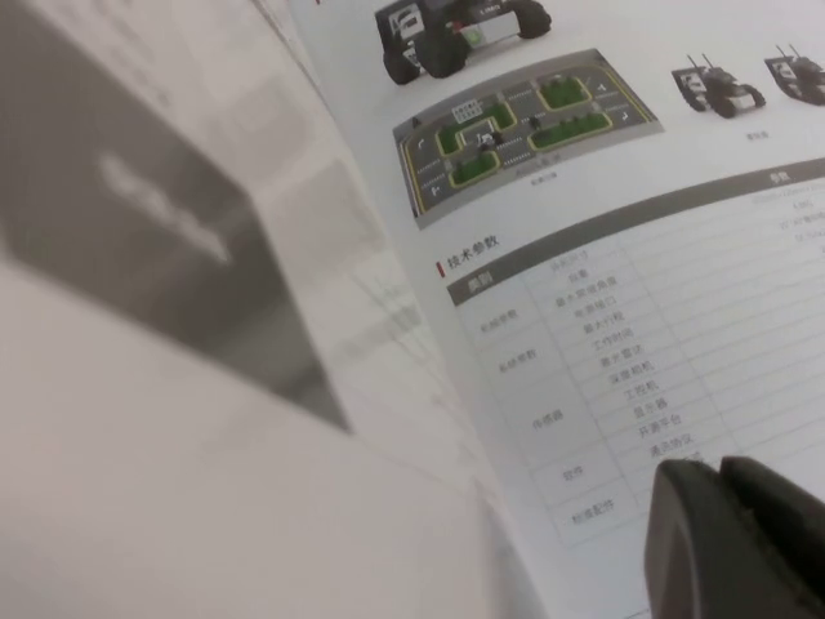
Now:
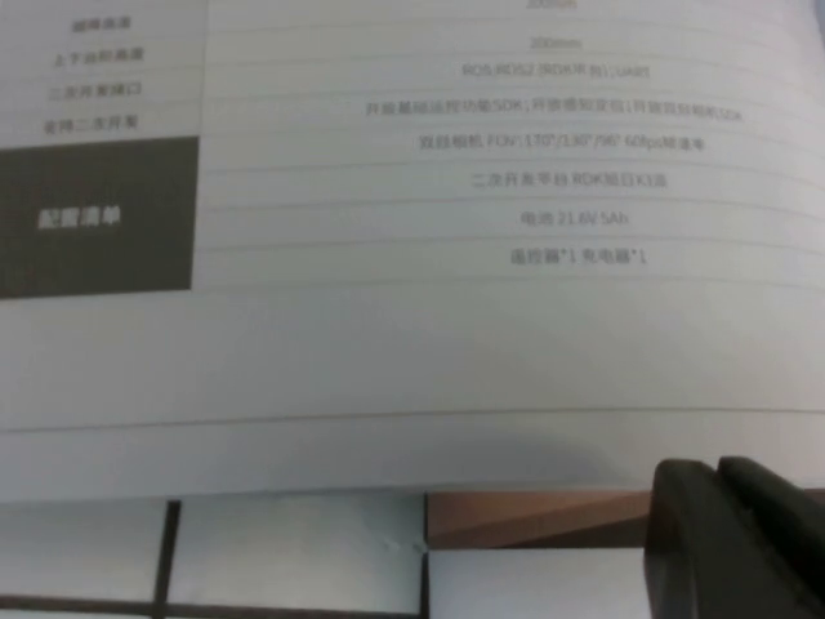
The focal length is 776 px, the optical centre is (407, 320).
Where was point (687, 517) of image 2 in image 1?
on the gripper
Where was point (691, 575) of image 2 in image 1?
on the gripper
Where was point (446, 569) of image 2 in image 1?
out of view
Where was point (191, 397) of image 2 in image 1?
out of view
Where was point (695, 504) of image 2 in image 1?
on the gripper
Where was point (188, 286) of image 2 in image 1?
out of view
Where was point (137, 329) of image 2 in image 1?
out of view
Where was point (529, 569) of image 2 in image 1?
out of view
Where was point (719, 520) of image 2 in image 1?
on the gripper
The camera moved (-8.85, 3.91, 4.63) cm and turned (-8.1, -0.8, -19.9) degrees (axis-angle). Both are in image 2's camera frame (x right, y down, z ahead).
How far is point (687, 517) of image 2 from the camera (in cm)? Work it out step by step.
In image 1: it moves with the camera, so can't triangulate
Estimated depth ≈ 9.2 cm
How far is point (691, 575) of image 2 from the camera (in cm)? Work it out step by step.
In image 1: it moves with the camera, so can't triangulate
Estimated depth ≈ 8.2 cm
